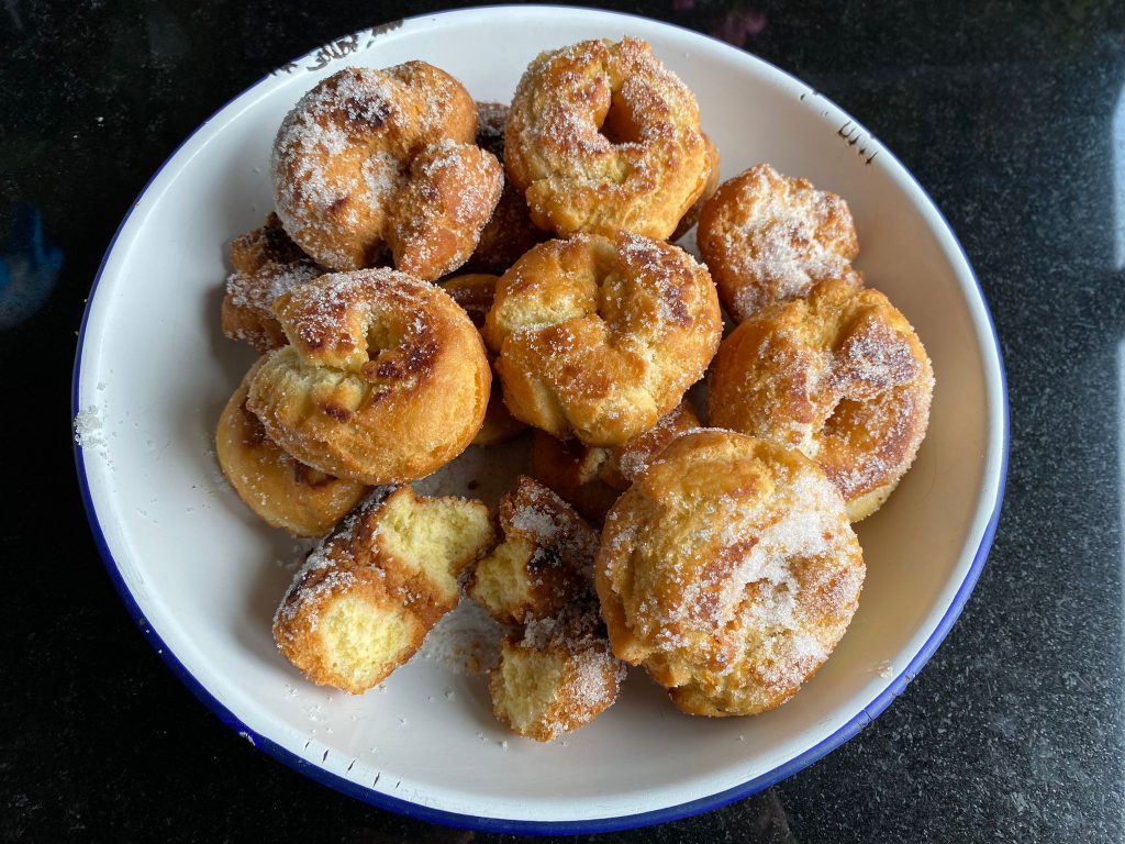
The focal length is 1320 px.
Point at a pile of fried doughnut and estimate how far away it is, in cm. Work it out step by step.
Position in the image: (576, 353)
Edges: (273, 178), (857, 595)
Span in pixels = sqrt((857 - 273)^2 + (595 - 178)^2) = 718 px
Actual span: about 20.2 cm
Depth = focal length * actual span / span in pixels = 1320 * 20.2 / 718 = 37.1 cm
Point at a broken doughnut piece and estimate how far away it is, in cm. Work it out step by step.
Position in the image: (379, 585)
Edges: (298, 666), (465, 500)
Span in pixels = sqrt((465 - 298)^2 + (666 - 500)^2) = 235 px
Actual span: about 6.6 cm
Depth = focal length * actual span / span in pixels = 1320 * 6.6 / 235 = 37.1 cm
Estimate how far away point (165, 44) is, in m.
0.477
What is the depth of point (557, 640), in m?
0.364
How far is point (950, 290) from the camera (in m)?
0.396
